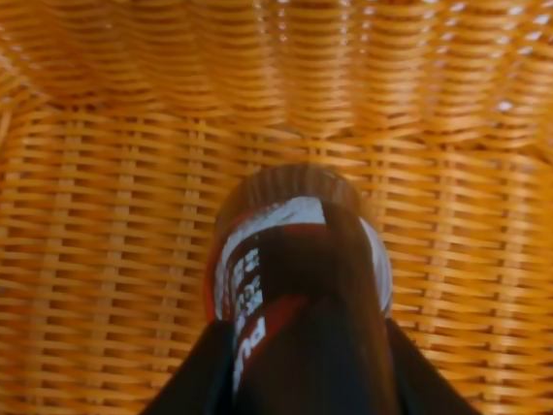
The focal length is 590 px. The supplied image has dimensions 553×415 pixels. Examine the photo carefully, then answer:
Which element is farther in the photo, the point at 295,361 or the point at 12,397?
the point at 12,397

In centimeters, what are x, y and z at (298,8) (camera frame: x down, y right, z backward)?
(-5.4, 0.6, -16.1)

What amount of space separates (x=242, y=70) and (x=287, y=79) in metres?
0.015

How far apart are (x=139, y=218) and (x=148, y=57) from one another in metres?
0.056

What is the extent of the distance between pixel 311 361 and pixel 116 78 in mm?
156

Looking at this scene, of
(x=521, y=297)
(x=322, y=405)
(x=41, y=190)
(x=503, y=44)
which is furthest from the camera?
(x=41, y=190)

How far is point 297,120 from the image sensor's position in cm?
20.6

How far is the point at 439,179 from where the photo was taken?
202 mm

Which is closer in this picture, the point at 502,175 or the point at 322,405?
the point at 322,405

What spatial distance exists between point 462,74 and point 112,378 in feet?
0.498

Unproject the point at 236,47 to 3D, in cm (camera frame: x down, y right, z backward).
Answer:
(-4.8, -1.2, -17.9)

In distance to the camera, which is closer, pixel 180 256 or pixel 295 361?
pixel 295 361

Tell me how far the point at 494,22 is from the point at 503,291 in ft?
0.285

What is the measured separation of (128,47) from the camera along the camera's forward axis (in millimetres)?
188

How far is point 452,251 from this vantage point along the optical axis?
198mm

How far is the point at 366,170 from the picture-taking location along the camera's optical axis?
205 millimetres

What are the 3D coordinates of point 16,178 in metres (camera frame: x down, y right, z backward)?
(-0.010, -0.094, -0.219)

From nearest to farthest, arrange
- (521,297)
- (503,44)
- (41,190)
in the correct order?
(503,44) → (521,297) → (41,190)

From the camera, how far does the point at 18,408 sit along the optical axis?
0.676ft

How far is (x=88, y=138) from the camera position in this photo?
0.220 m

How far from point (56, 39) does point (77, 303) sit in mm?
89

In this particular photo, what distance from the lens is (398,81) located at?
0.604 ft

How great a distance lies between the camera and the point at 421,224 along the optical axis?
7.89 inches
